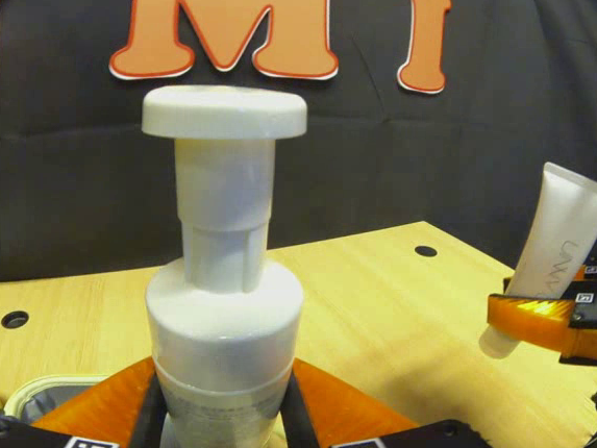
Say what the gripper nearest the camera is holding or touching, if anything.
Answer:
It appears to be gripping a white bottle with a wide, flat-topped white cap or pump.
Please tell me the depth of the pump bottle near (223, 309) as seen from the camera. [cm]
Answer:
8.6
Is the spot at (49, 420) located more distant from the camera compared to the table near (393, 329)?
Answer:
no
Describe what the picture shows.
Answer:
A white bottle stands between orange gripper fingers in the foreground while another orange gripper at the right holds a white tube, with a light wooden table and a black cloth bearing large orange letters behind them.
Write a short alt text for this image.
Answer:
Orange-fingered grippers hold a white bottle and a white tube above a light wooden table.
